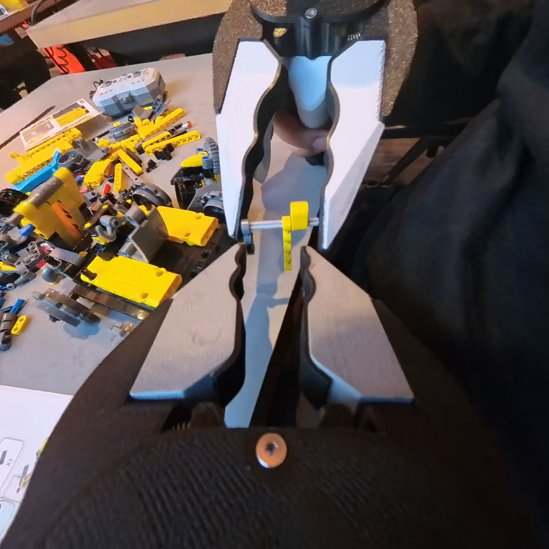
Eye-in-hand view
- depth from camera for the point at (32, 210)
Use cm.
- 15.8 cm.
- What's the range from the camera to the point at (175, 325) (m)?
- 0.083 m.
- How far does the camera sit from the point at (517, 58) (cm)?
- 13.3 cm.
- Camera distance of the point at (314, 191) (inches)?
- 9.0 in.
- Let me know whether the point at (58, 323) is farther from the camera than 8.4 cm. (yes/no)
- Yes.
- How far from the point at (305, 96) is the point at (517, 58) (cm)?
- 11.1 cm.
